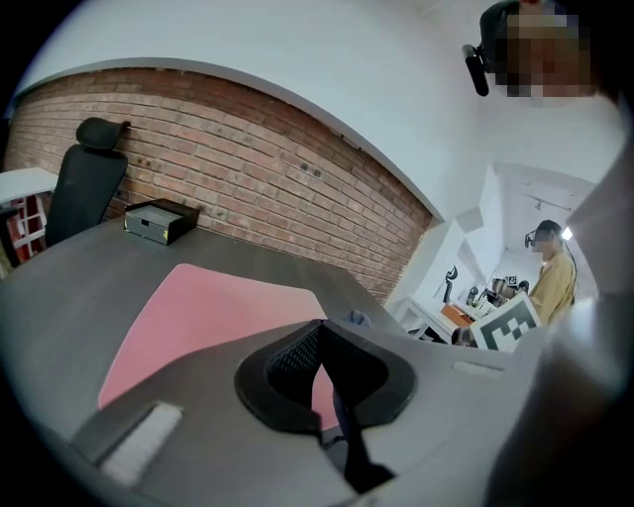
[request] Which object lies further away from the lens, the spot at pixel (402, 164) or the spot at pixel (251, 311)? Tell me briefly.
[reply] Probably the spot at pixel (402, 164).
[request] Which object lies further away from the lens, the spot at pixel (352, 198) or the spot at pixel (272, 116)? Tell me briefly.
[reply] Probably the spot at pixel (352, 198).
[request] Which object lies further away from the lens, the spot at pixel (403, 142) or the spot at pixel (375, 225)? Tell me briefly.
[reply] Probably the spot at pixel (375, 225).
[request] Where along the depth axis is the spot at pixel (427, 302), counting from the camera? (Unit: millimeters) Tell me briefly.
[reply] Somewhere near 1095 millimetres.
